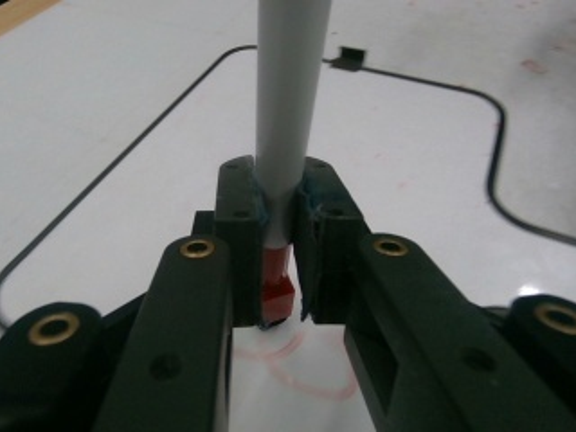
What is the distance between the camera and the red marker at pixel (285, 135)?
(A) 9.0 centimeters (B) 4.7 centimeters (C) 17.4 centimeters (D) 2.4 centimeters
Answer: A
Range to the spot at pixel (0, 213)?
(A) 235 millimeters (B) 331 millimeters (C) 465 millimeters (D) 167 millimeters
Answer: D
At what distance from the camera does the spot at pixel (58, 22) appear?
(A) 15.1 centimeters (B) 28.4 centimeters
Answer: B
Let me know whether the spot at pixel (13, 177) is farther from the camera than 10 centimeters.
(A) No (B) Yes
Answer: B
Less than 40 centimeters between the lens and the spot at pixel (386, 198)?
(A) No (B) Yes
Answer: B
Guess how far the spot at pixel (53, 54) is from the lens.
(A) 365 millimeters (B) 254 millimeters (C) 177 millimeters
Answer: B
